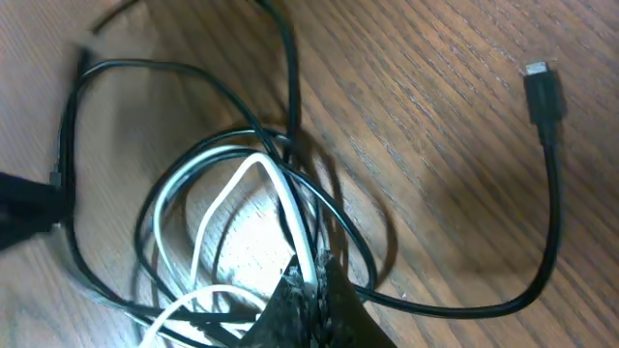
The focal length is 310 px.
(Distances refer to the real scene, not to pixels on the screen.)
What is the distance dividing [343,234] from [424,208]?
4.3cm

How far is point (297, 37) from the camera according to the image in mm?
175

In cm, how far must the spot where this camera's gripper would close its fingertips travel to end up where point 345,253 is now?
7.4

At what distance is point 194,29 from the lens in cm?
19.5

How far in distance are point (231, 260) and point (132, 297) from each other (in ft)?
0.266

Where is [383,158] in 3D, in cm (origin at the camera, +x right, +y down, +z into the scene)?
(3.9, -0.7, 16.1)

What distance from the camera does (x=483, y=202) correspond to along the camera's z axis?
0.481 ft

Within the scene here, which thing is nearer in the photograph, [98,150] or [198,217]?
[198,217]

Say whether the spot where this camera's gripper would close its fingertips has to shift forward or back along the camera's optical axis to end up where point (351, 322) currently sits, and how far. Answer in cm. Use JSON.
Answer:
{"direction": "back", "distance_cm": 3.7}

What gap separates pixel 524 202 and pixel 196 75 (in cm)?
19.1

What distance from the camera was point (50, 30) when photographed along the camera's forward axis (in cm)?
23.3

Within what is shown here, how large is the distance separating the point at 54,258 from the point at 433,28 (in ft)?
0.960

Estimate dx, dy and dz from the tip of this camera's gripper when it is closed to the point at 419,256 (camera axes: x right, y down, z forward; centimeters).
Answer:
(5.6, 0.7, 6.0)

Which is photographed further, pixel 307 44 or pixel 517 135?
pixel 307 44

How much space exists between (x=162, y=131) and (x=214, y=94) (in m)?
0.044

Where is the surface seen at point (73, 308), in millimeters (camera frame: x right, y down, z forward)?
(-167, 98, 223)

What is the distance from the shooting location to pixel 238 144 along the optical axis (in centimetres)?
18.5

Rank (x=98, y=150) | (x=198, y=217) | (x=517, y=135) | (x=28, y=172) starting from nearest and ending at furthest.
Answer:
1. (x=517, y=135)
2. (x=198, y=217)
3. (x=98, y=150)
4. (x=28, y=172)

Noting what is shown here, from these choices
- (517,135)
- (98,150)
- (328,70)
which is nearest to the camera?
(517,135)

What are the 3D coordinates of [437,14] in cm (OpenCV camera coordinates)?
(6.5, -7.8, 15.3)

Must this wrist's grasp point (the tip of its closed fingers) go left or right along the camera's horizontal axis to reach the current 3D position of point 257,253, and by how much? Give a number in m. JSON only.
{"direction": "left", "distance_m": 0.028}

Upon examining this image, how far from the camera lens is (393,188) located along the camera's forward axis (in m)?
0.159

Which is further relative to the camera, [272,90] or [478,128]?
[272,90]

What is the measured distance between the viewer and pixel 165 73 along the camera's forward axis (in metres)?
0.201

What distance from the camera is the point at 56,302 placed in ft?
0.750

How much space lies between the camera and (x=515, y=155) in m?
0.143

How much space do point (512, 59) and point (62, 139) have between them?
0.288m
